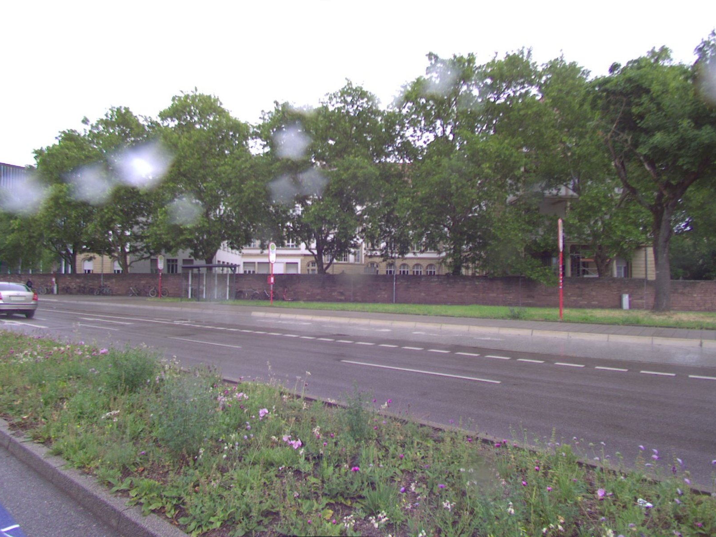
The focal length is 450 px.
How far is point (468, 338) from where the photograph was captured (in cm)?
1373

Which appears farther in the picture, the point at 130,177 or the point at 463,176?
the point at 130,177

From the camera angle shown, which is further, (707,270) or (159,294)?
(707,270)

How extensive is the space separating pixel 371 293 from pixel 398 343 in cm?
2433

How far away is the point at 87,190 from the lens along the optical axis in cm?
3535

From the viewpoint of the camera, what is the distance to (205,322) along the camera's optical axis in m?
18.7

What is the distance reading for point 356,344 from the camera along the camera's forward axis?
11883mm

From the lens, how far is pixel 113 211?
34.9 meters

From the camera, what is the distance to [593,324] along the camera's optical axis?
1573 cm

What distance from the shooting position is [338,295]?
3697 cm

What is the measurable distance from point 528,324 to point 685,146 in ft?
27.7

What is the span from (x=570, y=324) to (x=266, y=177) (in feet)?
76.0

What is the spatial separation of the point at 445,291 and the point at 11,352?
31310 mm

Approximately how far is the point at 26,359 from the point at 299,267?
6342 centimetres

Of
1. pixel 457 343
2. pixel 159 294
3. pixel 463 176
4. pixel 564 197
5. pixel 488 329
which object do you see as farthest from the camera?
pixel 564 197

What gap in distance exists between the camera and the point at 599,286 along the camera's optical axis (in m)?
35.3

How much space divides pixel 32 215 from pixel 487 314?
1631 inches

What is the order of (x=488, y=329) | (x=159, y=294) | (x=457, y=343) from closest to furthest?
(x=457, y=343) < (x=488, y=329) < (x=159, y=294)

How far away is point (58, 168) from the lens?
36.8 metres

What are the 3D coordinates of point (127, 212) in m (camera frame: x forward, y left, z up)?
(37.47, 20.01, 4.72)

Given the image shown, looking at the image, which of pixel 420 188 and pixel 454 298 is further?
pixel 454 298

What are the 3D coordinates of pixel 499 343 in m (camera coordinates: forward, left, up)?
(12.51, -3.85, -1.99)

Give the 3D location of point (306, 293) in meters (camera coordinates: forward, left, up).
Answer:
(37.48, 4.38, -2.06)
